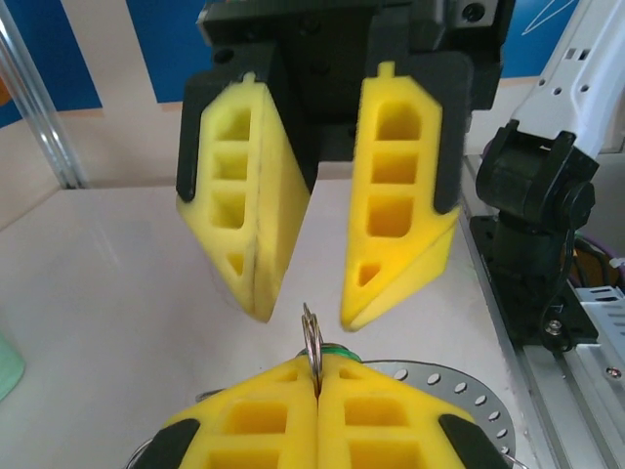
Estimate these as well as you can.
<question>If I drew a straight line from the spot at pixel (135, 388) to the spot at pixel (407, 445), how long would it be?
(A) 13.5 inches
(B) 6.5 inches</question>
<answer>(A)</answer>
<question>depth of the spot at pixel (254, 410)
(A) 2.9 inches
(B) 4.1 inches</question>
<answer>(A)</answer>
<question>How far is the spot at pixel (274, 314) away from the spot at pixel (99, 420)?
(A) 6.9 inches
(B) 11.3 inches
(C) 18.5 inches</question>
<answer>(A)</answer>
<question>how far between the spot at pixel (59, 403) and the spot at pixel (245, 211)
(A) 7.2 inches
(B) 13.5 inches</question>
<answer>(B)</answer>
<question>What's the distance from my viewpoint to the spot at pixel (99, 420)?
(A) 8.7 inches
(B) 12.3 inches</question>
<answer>(B)</answer>
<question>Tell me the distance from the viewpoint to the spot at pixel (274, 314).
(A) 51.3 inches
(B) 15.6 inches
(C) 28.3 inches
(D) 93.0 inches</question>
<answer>(B)</answer>
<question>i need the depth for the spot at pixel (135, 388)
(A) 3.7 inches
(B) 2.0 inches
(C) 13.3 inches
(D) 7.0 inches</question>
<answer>(C)</answer>
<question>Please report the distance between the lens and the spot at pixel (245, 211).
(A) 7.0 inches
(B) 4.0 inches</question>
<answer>(B)</answer>
